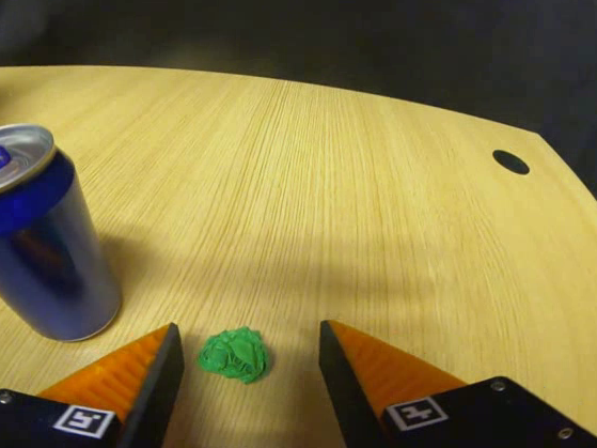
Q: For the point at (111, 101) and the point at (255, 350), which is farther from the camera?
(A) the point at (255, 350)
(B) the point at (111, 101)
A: B
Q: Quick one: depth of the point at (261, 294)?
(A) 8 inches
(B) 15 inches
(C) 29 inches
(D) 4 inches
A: A
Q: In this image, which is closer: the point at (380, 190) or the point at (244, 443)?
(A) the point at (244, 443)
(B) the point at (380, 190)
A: A
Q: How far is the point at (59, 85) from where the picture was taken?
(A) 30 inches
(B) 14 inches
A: B
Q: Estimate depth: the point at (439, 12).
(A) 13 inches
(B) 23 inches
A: A
